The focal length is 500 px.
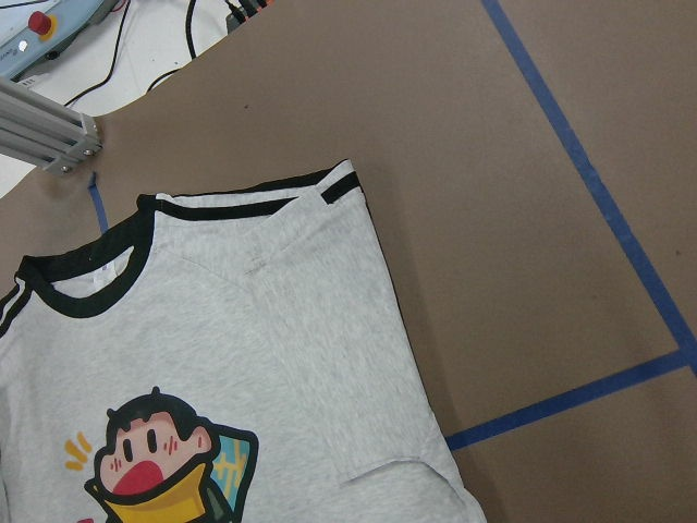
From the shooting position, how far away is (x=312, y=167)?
0.420 metres

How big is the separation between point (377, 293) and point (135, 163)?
287 millimetres

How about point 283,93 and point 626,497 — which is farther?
point 283,93

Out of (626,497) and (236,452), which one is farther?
(236,452)

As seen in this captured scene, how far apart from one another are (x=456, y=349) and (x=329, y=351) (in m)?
0.096

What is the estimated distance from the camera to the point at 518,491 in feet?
1.056

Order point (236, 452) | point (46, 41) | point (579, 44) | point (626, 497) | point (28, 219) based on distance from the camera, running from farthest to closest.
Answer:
1. point (46, 41)
2. point (28, 219)
3. point (236, 452)
4. point (579, 44)
5. point (626, 497)

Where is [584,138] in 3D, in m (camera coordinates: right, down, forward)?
(0.159, -0.082, 0.341)

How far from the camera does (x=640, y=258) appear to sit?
1.039 feet

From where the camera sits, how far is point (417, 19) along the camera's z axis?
40.3 cm

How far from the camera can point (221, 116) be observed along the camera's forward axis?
0.463m

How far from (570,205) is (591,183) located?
0.77 inches

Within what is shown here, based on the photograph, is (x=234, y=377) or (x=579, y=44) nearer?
(x=579, y=44)

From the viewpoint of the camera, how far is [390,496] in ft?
1.148

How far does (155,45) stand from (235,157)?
0.319m

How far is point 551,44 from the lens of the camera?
35.9cm

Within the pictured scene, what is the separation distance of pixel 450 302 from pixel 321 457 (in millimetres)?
150

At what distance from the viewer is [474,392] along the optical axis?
0.342 meters

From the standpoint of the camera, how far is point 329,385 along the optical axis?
1.245ft

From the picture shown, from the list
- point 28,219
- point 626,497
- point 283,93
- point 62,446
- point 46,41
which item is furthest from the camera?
point 46,41

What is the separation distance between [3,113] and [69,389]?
0.255m

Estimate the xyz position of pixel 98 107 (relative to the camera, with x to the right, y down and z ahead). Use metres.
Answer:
(-0.340, -0.207, 0.681)

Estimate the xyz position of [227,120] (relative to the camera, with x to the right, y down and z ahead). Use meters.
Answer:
(-0.112, -0.128, 0.461)
